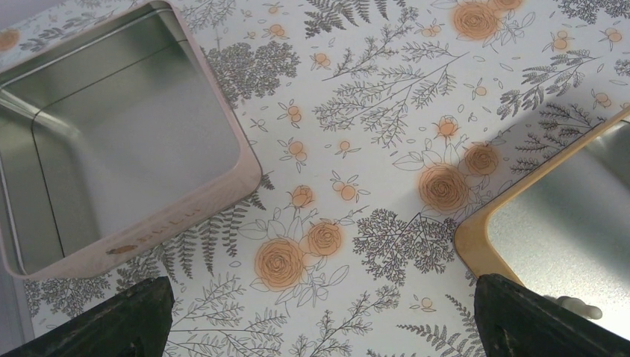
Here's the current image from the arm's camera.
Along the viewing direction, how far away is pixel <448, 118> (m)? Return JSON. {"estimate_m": 0.281}
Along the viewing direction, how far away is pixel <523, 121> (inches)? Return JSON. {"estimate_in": 10.8}
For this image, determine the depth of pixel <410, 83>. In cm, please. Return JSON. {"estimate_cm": 29.5}
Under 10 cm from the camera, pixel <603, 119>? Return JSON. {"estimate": false}
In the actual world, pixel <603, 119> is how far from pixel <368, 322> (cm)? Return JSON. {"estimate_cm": 25.8}
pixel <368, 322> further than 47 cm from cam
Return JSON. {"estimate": false}
